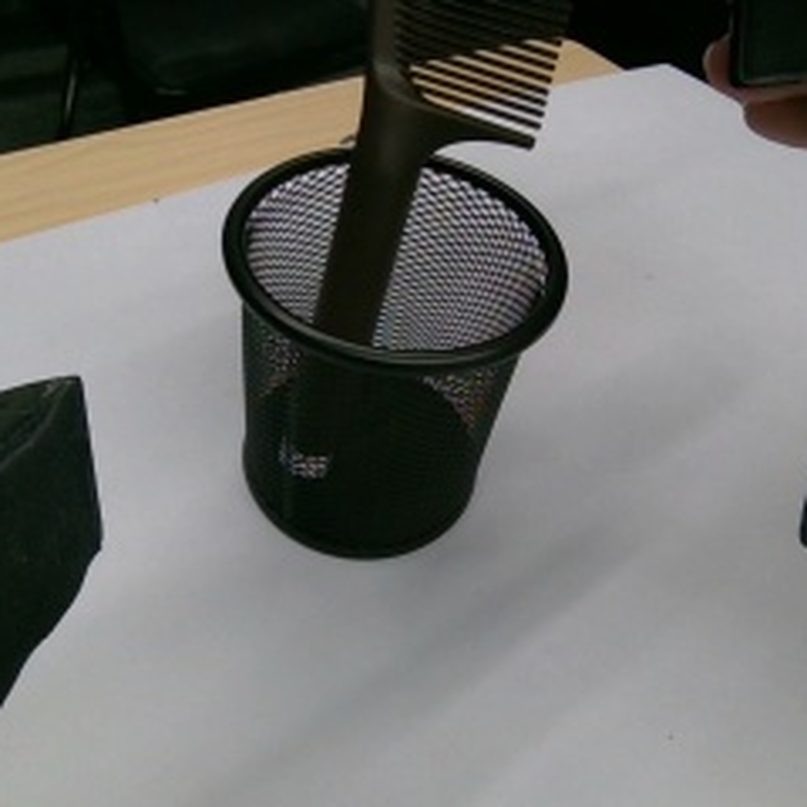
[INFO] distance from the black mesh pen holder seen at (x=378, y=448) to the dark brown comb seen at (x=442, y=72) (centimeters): 10
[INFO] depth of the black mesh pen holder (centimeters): 20
